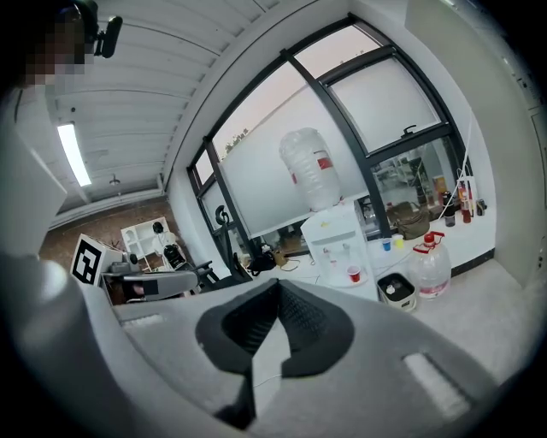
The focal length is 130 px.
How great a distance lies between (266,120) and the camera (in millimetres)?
1290

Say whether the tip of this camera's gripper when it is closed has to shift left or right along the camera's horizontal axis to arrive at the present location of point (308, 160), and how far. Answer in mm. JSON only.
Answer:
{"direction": "right", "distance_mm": 175}

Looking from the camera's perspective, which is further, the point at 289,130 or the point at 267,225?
the point at 267,225

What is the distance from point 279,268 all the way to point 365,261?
1004 mm

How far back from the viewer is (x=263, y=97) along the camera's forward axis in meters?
1.242

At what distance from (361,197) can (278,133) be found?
1.065m

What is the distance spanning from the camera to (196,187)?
7.875 ft

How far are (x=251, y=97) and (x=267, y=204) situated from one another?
1437 mm

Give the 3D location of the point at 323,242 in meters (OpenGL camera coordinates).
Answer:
(0.268, -0.149, -0.692)

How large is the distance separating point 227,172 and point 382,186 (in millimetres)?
1943

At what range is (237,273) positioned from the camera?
107.0 centimetres

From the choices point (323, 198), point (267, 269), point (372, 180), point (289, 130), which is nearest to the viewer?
point (323, 198)

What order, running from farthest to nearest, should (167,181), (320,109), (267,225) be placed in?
(167,181) > (267,225) > (320,109)

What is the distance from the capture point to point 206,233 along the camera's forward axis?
235.7cm

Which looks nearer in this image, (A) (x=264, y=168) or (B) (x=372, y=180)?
(B) (x=372, y=180)

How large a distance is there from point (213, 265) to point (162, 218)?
1721mm

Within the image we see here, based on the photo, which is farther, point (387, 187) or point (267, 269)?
point (267, 269)

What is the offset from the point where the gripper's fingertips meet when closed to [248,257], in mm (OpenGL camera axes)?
(-413, -589, -1794)

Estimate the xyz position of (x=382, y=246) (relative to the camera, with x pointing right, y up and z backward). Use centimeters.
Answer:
(85.5, -24.7, -85.0)

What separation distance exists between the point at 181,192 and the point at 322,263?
2717 mm

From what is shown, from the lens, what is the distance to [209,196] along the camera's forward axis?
222.4cm

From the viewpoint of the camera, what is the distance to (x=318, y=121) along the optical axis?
40.45 inches

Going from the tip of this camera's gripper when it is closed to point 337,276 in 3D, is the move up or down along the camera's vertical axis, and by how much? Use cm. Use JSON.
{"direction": "down", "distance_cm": 31.3}

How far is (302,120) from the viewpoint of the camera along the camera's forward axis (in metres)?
1.100

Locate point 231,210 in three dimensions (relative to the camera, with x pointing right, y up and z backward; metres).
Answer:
(-0.674, 0.077, -1.894)

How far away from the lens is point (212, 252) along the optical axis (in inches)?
91.60

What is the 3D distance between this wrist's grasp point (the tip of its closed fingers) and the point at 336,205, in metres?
0.668
